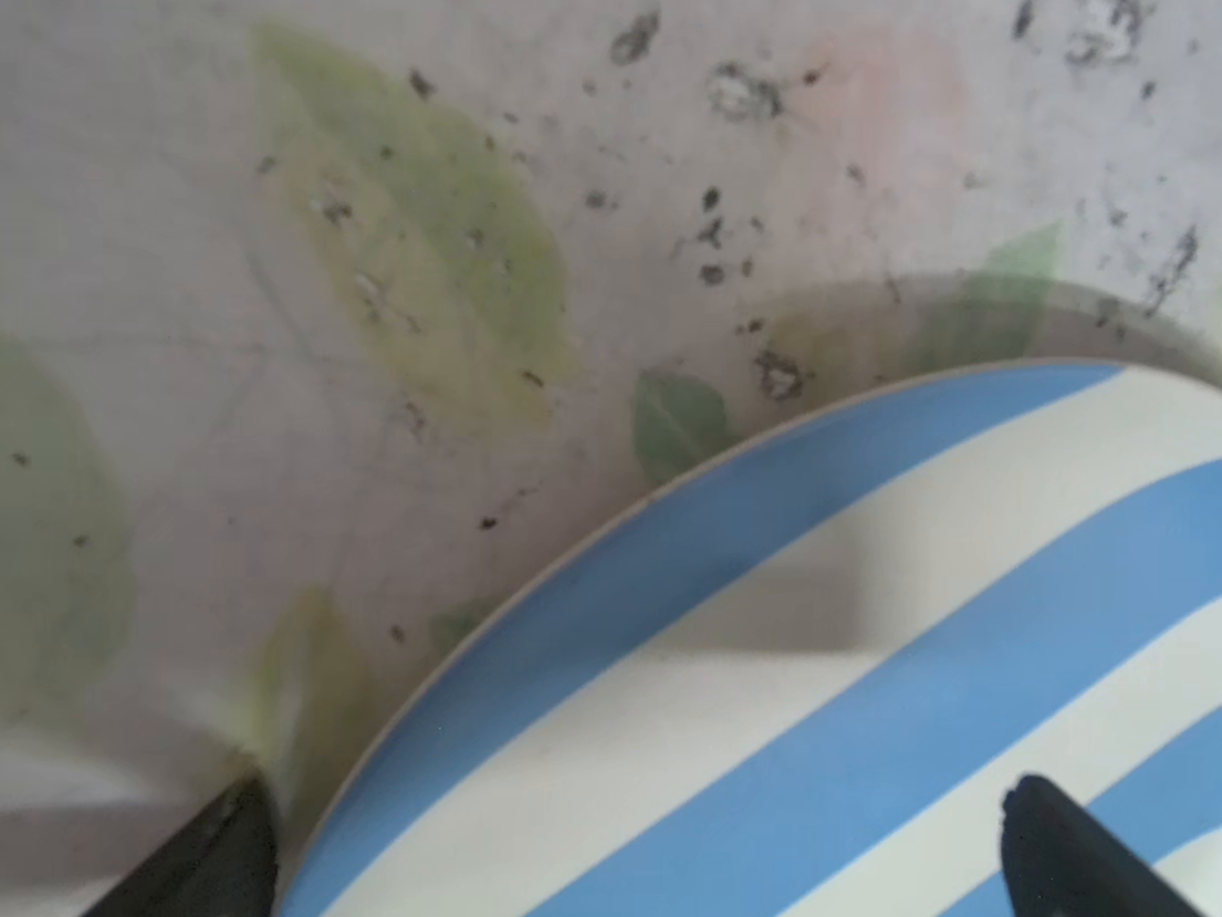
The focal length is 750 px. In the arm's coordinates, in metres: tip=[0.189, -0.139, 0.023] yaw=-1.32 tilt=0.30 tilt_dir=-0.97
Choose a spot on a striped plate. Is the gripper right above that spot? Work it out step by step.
Striped plate: at (650, 866)
Spot straight below the gripper: (612, 756)
Offset right in the picture ≈ 0.006 m
Offset up in the picture ≈ -0.024 m
Picture right, in the arm's axes = (cos(yaw), sin(yaw)) = (cos(-1.32), sin(-1.32)) = (0.248, -0.969)
Picture up, in the arm's axes = (-sin(yaw), cos(yaw)) = (0.969, 0.248)
Move = offset right * picture right + offset up * picture up = 0.006 * (0.248, -0.969) + (-0.024) * (0.969, 0.248) = (-0.022, -0.012) m
Target = tip + move = (0.189, -0.139) + (-0.022, -0.012) = (0.167, -0.151) m
Distance to move = sqrt((-0.022)^2 + (-0.012)^2) = 0.025 m
Lined up (within 0.02 m)? 0.025 >= 0.02, so no
